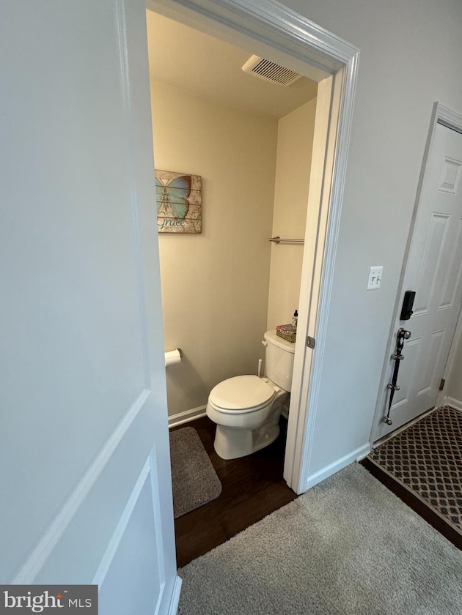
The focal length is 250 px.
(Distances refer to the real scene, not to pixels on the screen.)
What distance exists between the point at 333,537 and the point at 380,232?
4.90 feet

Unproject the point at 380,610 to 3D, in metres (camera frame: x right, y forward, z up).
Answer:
(0.58, 0.96, -1.17)

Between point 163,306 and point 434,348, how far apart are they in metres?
2.02

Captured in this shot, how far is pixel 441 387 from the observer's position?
207cm

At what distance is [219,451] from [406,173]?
192 cm

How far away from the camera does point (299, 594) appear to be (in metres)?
1.00

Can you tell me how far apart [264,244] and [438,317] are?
1.35 meters

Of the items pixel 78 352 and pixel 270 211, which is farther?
pixel 270 211

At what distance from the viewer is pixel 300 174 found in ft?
5.60

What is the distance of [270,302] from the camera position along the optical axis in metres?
2.16

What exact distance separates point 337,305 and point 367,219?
411 millimetres

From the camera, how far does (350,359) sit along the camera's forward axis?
1325 millimetres

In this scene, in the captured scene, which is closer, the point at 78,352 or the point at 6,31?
the point at 6,31

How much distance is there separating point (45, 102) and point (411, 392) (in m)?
2.35

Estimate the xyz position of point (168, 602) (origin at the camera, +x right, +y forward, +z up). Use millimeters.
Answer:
(-230, 908, -1078)

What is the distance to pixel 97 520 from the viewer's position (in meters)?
0.43

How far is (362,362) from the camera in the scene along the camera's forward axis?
1389mm

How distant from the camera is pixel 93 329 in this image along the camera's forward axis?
432 mm

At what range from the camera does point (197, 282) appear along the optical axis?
71.6 inches

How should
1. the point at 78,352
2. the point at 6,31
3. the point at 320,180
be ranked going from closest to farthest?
1. the point at 6,31
2. the point at 78,352
3. the point at 320,180

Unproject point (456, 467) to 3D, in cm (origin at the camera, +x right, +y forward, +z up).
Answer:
(143, 157, -102)

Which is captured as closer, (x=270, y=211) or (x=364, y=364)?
(x=364, y=364)

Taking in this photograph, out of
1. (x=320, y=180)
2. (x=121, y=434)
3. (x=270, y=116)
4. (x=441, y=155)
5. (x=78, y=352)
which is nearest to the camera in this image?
(x=78, y=352)
